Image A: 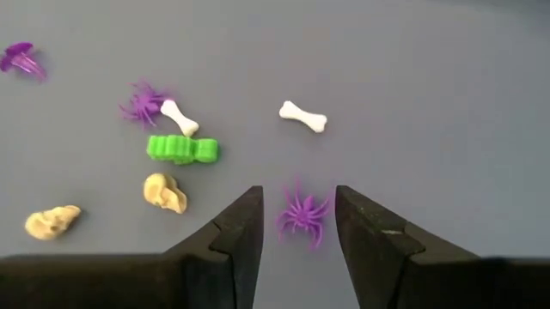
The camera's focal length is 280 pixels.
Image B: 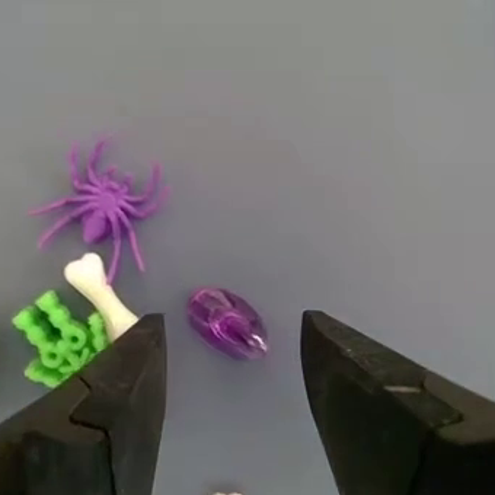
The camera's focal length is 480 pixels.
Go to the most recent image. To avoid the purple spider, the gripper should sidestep right.
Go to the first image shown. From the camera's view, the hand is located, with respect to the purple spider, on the right.
